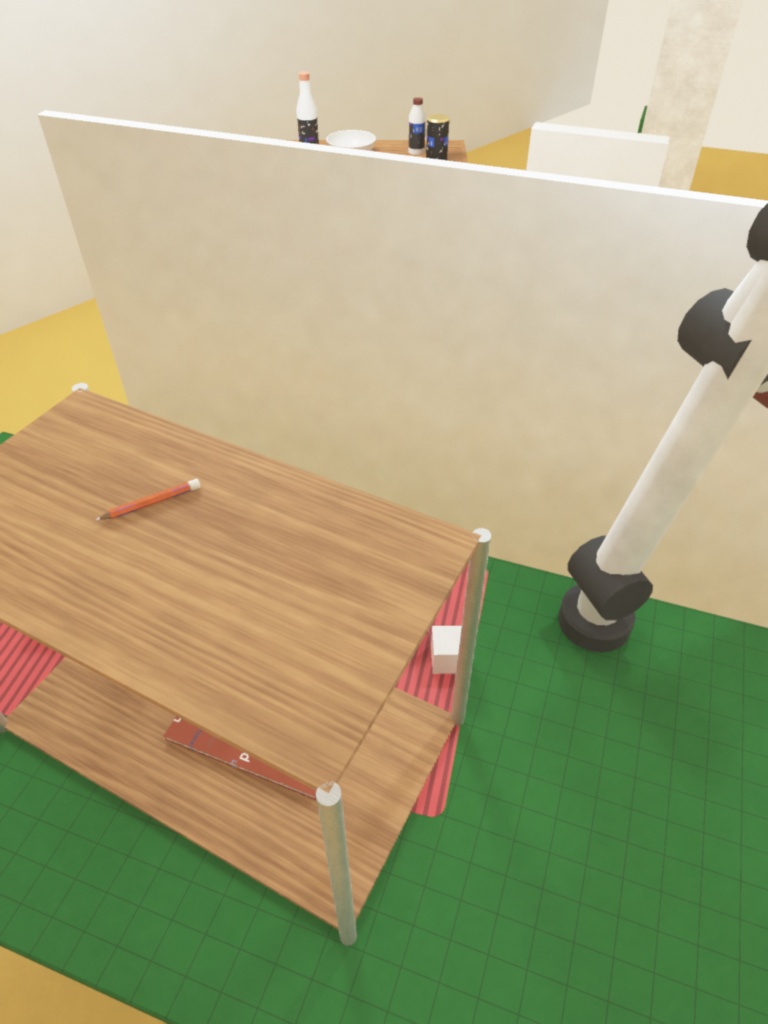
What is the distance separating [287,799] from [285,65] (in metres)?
3.350

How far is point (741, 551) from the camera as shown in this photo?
1286mm

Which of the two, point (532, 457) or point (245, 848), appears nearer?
point (245, 848)

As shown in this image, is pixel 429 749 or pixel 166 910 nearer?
pixel 166 910

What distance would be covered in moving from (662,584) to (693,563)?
0.275 ft

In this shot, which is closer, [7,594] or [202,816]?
[7,594]

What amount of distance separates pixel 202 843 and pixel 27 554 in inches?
13.95

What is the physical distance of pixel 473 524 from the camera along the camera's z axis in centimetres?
146.9

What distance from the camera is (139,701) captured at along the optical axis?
0.871 meters

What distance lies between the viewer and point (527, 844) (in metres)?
0.761

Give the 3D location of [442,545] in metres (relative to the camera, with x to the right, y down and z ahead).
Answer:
(0.050, 0.029, 0.625)

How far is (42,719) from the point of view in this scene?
85.5cm

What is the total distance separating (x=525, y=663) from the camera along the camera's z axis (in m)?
0.915

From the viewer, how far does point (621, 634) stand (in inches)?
35.64

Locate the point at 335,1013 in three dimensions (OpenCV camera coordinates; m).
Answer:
(-0.044, 0.452, 0.658)

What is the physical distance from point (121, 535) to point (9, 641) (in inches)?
16.71

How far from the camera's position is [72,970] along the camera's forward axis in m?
0.683

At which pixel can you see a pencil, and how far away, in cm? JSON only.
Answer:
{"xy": [150, 500], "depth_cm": 65.6}
